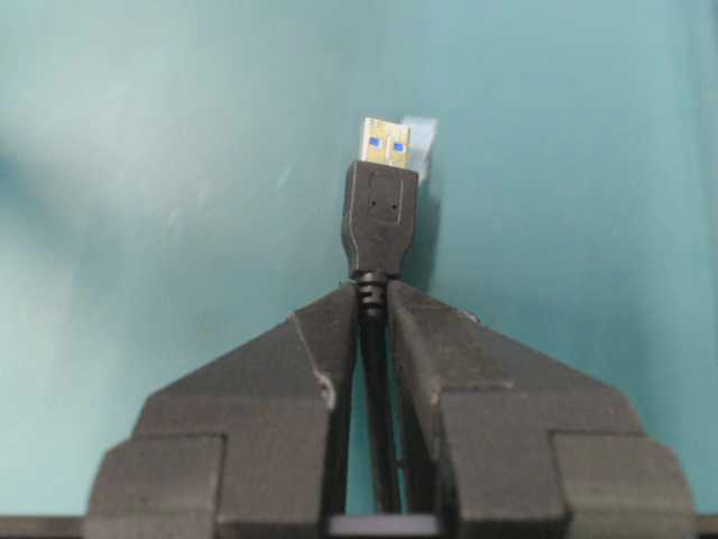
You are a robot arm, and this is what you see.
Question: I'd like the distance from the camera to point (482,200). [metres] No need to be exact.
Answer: Its depth is about 0.18 m.

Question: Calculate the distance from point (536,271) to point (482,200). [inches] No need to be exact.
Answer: Close to 1 in.

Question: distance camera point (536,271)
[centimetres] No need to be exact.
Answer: That's 17 cm.

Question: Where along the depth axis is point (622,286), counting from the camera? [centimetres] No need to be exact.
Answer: 17 cm or so.

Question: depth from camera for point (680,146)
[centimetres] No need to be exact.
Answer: Approximately 19 cm.

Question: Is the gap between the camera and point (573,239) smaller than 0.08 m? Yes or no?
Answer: no

